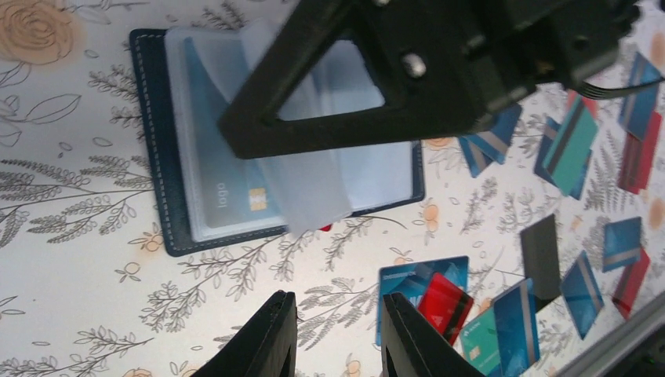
1. Would a small leftward step of the gripper, as seen by the wrist camera, shrink its side-to-side gap to the blue card marked VIP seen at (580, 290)?
No
2. To get the blue card marked VIP more centred, should the arm rotate the camera a bit right?
Yes
